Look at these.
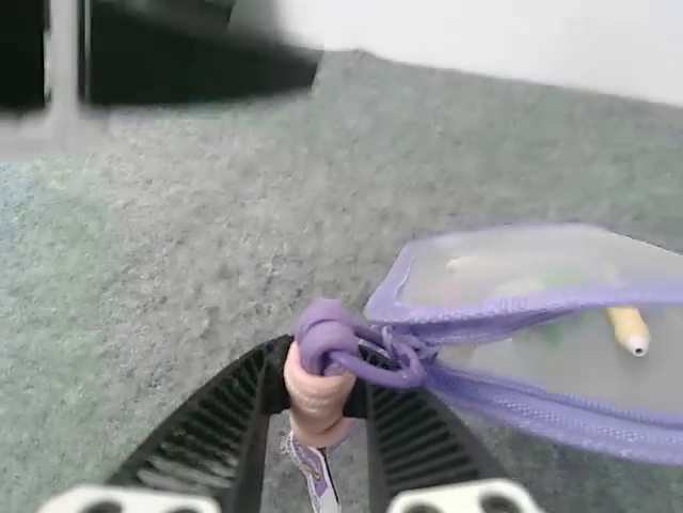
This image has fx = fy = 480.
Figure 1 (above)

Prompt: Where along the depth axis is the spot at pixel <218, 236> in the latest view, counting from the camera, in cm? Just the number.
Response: 36.4

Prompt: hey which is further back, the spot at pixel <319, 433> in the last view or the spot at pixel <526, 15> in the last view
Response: spot at pixel <526, 15> in the last view

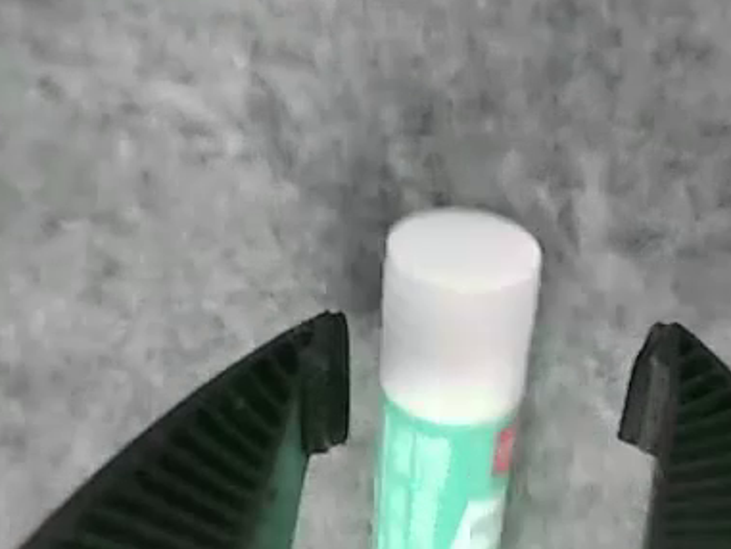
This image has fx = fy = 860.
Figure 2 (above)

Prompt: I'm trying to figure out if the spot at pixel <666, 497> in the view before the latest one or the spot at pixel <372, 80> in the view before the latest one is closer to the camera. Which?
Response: spot at pixel <666, 497> in the view before the latest one

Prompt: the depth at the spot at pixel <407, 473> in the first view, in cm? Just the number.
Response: 8.2

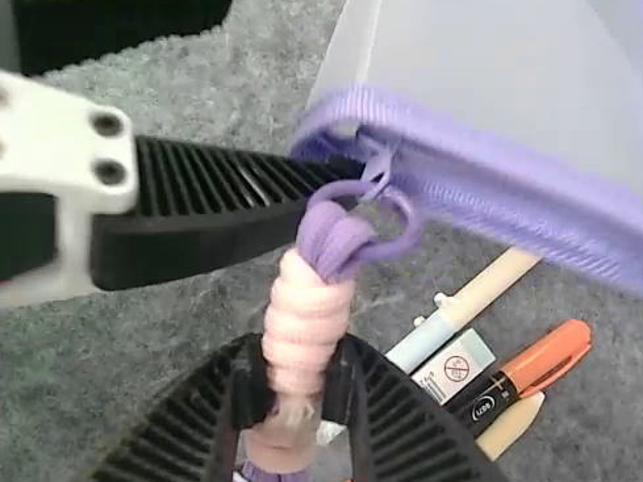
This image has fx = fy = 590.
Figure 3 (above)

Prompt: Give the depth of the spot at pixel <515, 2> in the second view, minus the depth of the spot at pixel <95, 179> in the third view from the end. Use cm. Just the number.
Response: -32.4

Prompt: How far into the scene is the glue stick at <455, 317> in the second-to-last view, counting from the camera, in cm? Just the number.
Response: 10.7

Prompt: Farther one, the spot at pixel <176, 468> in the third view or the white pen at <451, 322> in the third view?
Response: white pen at <451, 322> in the third view

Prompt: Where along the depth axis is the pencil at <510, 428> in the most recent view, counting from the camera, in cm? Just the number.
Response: 23.6

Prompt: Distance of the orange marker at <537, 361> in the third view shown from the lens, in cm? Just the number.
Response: 24.2

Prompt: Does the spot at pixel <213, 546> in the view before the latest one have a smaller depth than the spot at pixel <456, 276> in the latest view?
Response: Yep

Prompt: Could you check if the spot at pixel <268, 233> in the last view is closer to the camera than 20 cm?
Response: Yep

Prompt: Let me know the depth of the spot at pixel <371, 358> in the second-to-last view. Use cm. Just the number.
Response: 13.4

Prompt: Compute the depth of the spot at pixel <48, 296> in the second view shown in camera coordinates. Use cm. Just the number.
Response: 13.2

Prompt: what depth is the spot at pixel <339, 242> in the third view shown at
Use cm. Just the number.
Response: 11.5

